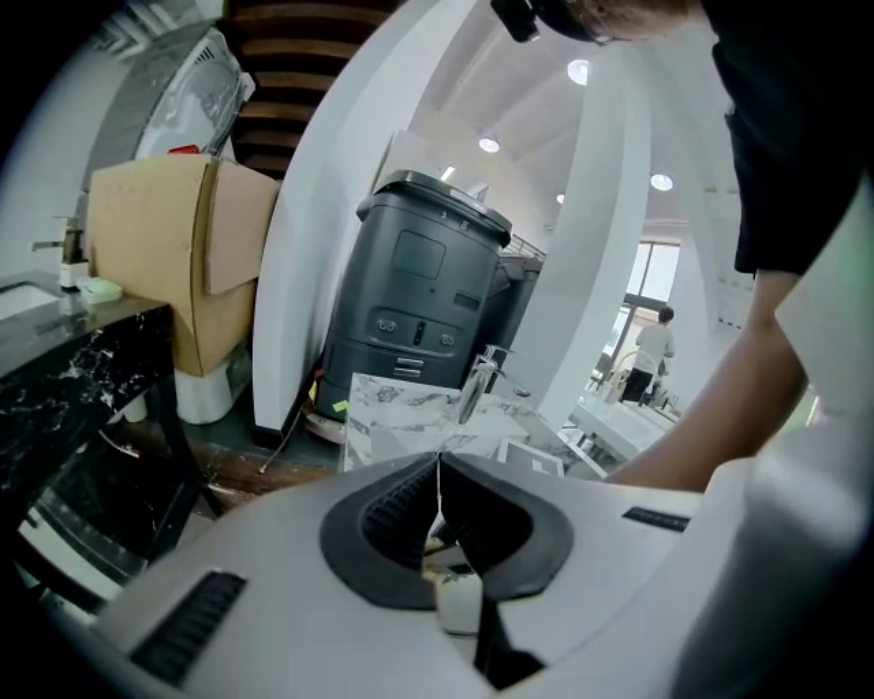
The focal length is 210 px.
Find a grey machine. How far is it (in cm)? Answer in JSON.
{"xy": [424, 302], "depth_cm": 68.0}
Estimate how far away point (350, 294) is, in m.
0.643
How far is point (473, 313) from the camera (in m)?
0.771
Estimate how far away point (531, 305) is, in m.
0.712
